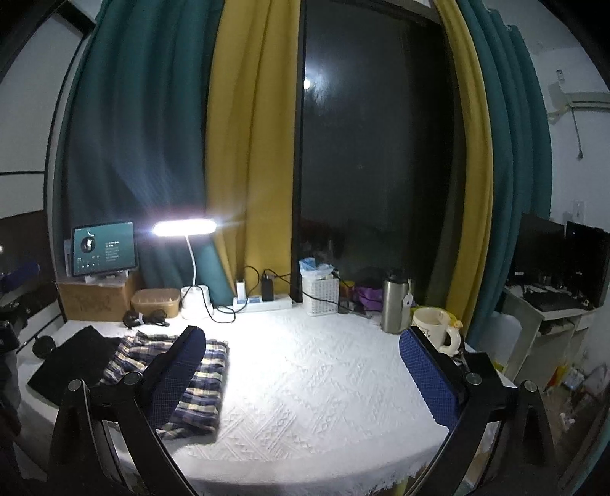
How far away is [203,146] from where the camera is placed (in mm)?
528

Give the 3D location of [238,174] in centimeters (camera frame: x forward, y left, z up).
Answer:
(62.6, 18.8, 25.0)

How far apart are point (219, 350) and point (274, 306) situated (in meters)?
0.282

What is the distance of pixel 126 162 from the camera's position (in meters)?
0.530

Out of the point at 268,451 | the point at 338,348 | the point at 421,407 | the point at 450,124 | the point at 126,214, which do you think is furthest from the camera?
the point at 450,124

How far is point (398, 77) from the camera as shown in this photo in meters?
0.679

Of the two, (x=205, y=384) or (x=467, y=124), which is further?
(x=467, y=124)

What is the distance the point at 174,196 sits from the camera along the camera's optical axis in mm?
583

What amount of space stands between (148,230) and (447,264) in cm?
106.4

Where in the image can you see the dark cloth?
[76, 363]

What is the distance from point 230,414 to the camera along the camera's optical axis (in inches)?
12.88

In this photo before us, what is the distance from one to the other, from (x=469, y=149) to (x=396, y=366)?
29.96 inches

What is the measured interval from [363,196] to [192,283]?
645 millimetres

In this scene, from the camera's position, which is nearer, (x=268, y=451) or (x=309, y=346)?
(x=268, y=451)

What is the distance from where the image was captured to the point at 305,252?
2.479ft

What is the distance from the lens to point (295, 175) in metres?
0.638

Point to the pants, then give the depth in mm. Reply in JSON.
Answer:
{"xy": [206, 385], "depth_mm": 365}

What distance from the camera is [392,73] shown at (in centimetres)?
67.4

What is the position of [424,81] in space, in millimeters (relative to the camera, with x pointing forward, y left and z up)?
(679, -519, 769)
